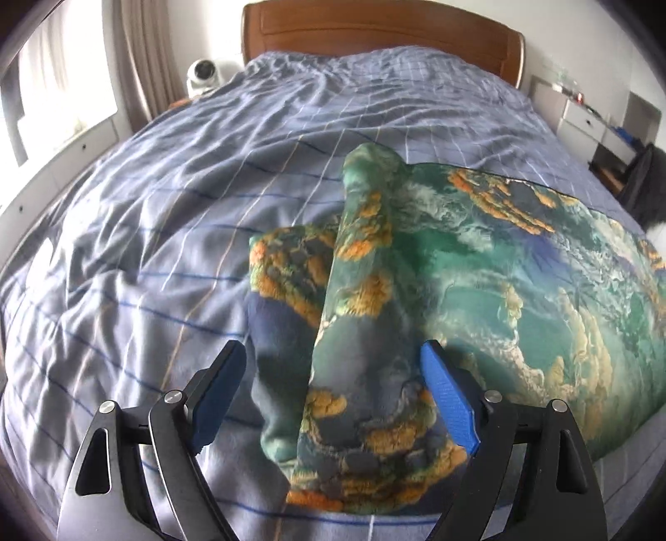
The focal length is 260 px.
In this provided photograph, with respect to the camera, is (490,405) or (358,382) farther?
(358,382)

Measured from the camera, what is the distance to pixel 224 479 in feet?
0.296

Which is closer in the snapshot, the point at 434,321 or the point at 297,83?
the point at 434,321

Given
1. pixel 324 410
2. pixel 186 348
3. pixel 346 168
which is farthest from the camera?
pixel 346 168

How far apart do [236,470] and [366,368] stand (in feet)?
0.285

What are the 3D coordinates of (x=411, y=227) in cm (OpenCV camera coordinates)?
(4.8, -2.8, 14.6)

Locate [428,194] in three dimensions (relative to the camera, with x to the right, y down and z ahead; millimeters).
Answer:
(71, -59, 172)

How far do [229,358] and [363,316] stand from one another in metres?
0.056

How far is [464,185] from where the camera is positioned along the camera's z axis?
0.181m

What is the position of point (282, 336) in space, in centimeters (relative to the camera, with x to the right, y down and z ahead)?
(-2.3, 2.9, 11.6)

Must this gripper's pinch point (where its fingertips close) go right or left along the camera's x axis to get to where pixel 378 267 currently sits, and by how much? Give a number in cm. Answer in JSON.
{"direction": "right", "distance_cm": 2.1}

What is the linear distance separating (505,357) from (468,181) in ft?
0.500

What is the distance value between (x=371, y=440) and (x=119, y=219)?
33.5 cm

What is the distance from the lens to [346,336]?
0.097 meters

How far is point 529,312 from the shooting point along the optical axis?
10.5 cm

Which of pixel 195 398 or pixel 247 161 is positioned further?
pixel 247 161

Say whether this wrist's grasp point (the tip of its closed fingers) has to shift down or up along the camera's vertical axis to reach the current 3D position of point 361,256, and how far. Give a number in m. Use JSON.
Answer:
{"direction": "up", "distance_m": 0.043}

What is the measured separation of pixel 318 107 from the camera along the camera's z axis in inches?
18.51

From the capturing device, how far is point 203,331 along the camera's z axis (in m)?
0.154

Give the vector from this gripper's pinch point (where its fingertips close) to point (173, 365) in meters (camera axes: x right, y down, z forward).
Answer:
(-0.100, 0.023, 0.004)

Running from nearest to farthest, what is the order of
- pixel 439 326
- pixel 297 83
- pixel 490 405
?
pixel 490 405 → pixel 439 326 → pixel 297 83

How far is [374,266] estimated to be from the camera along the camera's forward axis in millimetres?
112

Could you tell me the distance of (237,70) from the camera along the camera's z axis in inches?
52.88

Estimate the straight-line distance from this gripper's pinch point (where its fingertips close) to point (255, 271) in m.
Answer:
0.055

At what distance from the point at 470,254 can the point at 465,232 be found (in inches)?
0.81

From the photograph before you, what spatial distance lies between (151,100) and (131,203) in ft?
6.091

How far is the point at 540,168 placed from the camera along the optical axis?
0.364 meters
